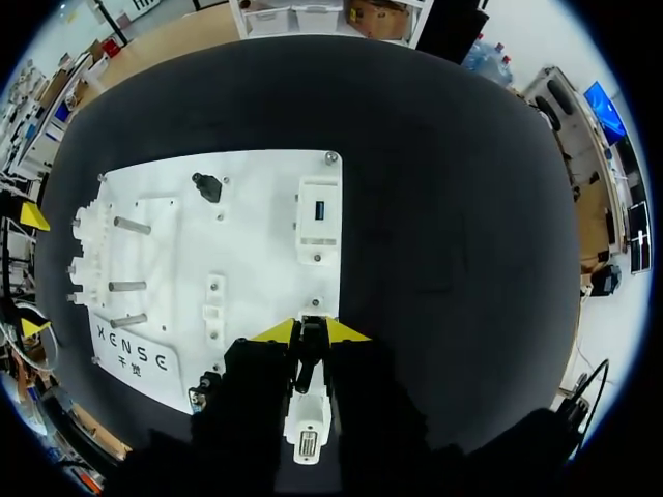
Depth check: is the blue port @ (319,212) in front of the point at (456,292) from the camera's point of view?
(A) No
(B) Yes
B
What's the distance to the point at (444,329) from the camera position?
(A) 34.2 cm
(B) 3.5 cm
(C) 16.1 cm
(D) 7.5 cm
C
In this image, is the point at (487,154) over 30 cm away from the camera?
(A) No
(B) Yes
A
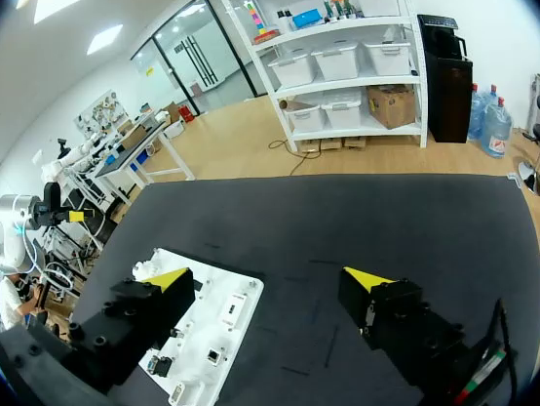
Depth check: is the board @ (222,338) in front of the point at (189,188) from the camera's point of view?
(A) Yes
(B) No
A
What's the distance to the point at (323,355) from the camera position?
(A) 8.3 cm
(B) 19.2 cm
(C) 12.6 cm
B
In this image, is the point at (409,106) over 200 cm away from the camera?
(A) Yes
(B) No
B
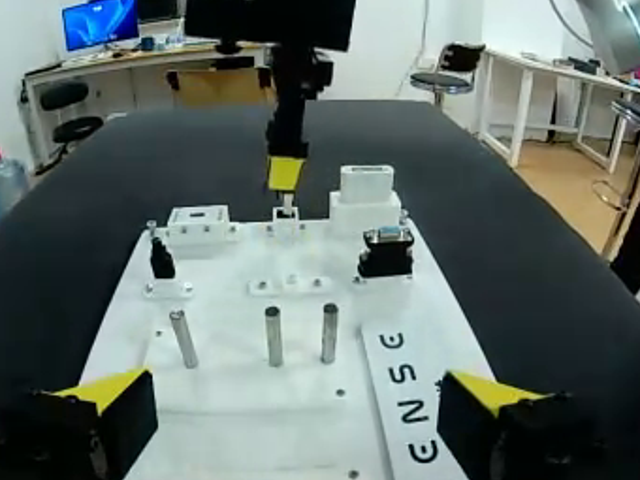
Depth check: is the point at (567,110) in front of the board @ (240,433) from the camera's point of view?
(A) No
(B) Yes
A
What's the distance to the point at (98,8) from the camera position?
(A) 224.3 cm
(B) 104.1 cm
A
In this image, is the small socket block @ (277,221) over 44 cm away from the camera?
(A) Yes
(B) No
B
